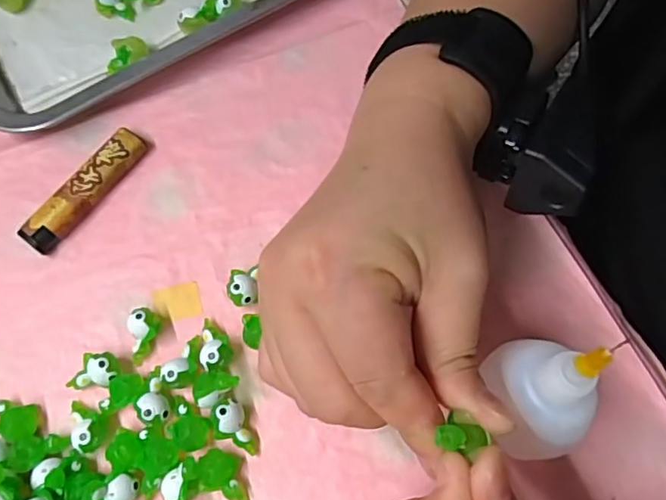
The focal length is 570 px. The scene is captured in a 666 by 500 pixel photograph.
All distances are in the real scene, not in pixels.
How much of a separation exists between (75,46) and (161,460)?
10.04 inches

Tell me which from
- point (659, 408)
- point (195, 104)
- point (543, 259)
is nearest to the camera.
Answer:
point (659, 408)

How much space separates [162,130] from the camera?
0.323m

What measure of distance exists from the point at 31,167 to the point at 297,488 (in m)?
0.225

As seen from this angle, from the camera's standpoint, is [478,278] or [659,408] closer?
[478,278]

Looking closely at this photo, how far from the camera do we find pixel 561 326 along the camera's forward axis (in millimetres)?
269

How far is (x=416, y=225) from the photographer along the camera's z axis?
0.180 m

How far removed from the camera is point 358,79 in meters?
0.331

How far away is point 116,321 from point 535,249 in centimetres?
21.1

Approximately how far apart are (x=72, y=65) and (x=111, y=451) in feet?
0.760

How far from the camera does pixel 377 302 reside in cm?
17.1

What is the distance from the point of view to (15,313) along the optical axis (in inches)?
11.02

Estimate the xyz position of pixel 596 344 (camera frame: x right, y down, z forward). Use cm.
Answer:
(12.2, 4.4, 26.7)

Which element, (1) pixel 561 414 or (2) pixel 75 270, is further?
(2) pixel 75 270

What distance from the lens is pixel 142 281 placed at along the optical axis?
286 millimetres

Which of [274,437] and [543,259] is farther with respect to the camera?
[543,259]

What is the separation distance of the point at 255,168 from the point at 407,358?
0.560 feet

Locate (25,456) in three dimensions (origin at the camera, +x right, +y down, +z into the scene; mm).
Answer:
(-132, 89, 240)

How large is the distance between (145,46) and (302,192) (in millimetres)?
133

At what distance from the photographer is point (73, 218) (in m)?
0.294

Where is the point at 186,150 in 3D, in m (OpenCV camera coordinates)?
(-0.083, -0.056, 0.318)

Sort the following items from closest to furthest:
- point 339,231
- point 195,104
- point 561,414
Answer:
point 339,231 → point 561,414 → point 195,104

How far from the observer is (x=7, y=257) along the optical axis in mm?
292
